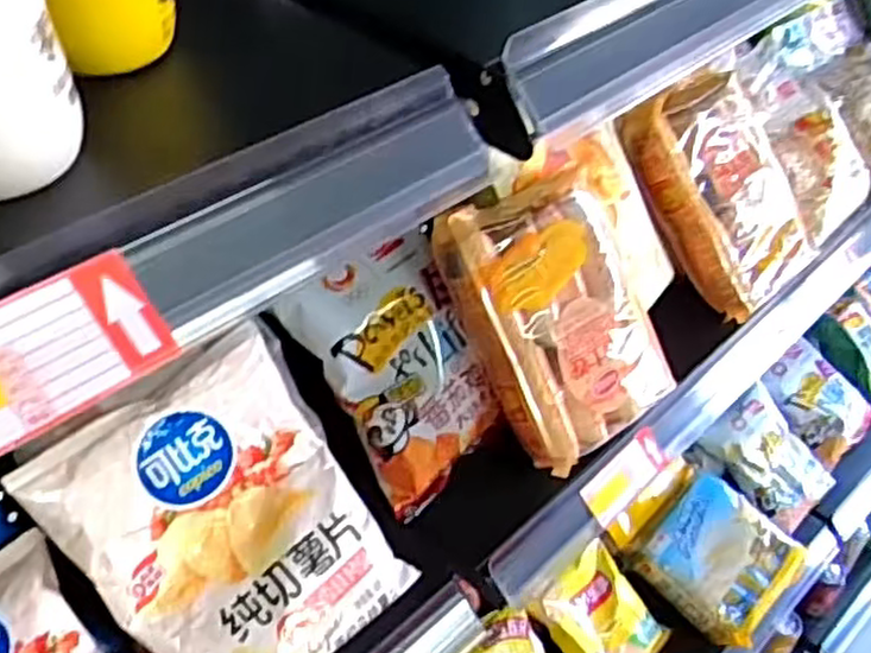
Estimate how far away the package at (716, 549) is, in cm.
122.4
